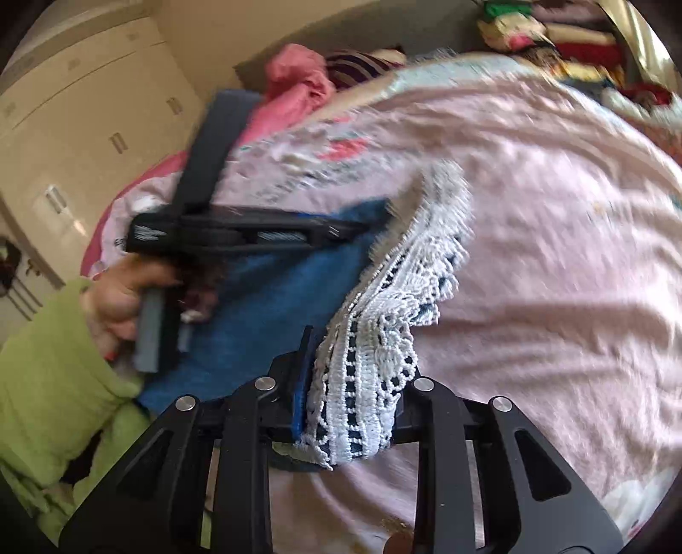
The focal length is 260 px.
| viewer distance to the spot at <139, 390> (cm) | 17.4 |
| deeper object, the spot at <305, 142> vs the spot at <212, 326> | spot at <305, 142> |
| the spot at <228, 412> depth value (cm) | 6.3 |
